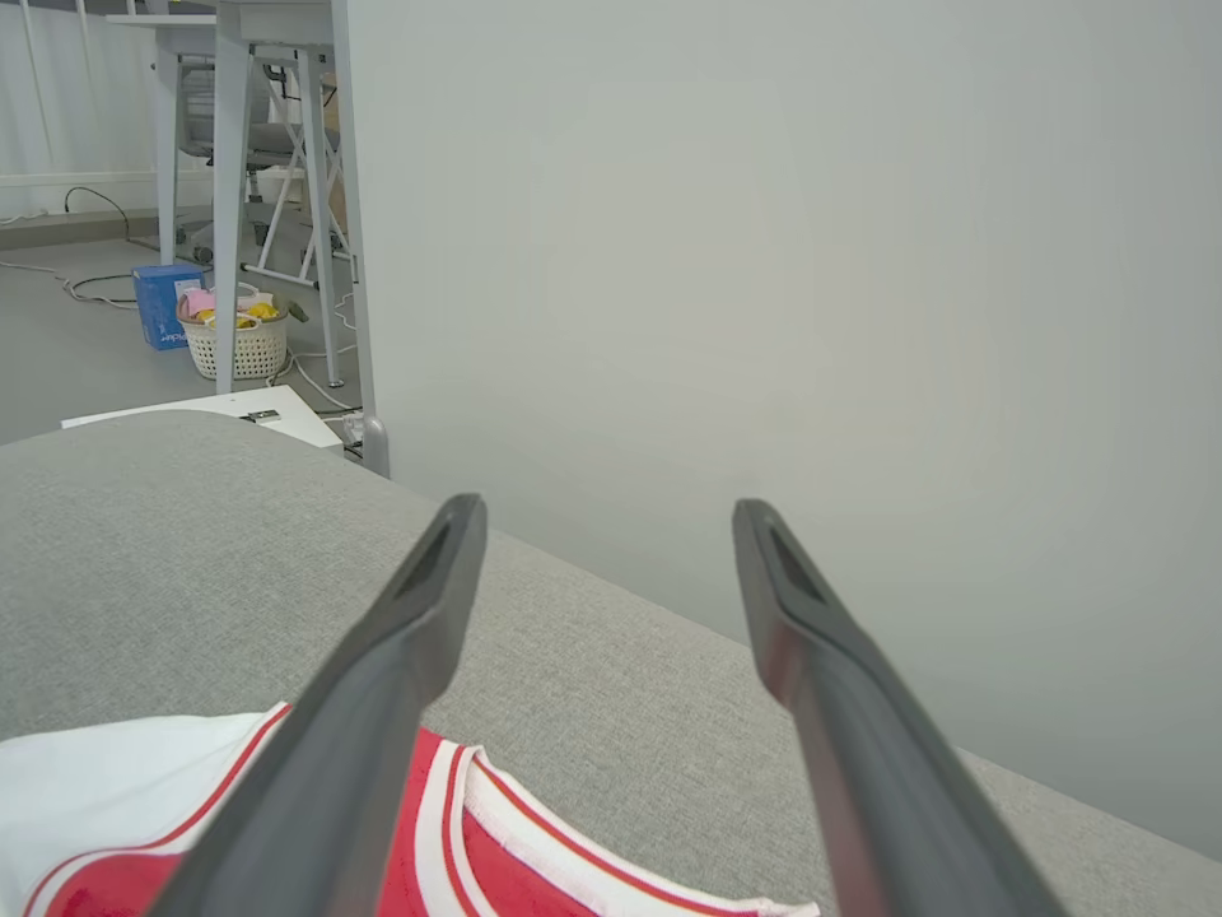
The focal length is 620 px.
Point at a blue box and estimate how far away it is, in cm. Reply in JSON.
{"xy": [166, 282], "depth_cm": 156.9}
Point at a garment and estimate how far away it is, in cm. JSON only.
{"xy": [54, 823], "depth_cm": 22.9}
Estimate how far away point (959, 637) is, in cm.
47.6
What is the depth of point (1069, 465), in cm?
39.7
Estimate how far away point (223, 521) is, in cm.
41.0
